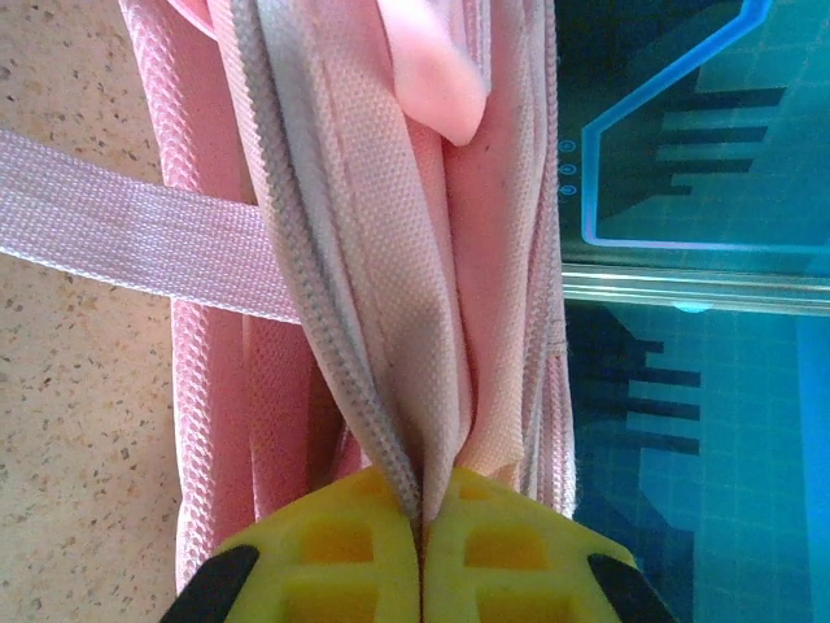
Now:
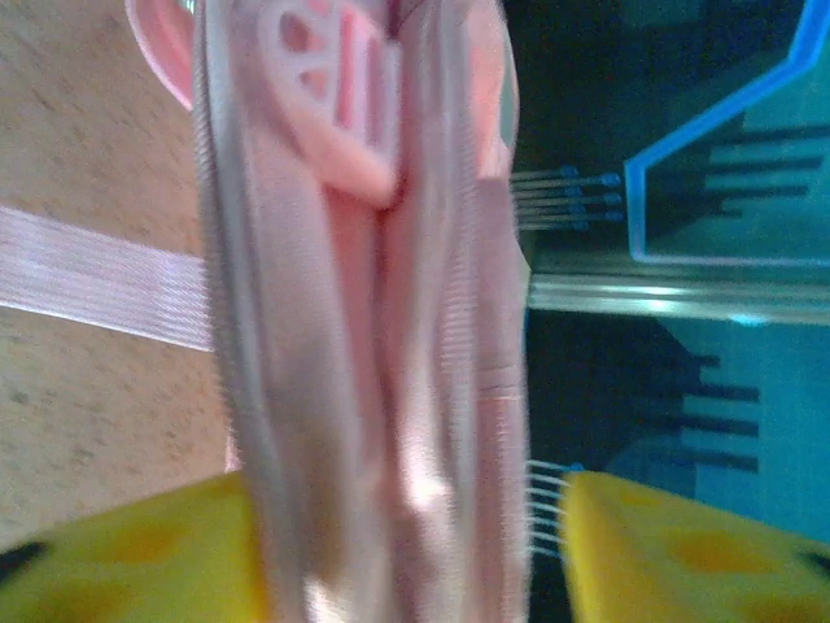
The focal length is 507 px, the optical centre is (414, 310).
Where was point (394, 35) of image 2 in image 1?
out of view
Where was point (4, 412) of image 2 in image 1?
out of view
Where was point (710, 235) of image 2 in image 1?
[659, 215]
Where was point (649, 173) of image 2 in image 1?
[604, 139]
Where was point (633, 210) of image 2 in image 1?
[587, 183]
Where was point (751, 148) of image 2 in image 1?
[702, 114]
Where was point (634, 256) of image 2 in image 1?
[585, 238]
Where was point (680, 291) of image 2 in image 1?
[628, 277]
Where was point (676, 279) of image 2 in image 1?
[624, 265]
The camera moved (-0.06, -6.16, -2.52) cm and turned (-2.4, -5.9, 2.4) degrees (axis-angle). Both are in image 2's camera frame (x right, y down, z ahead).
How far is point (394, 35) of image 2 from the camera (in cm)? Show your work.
In image 1: out of view, so can't triangulate
Depth by eye ≈ 8.2 cm
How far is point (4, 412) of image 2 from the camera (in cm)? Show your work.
In image 1: out of view, so can't triangulate
Depth by eye ≈ 14.8 cm
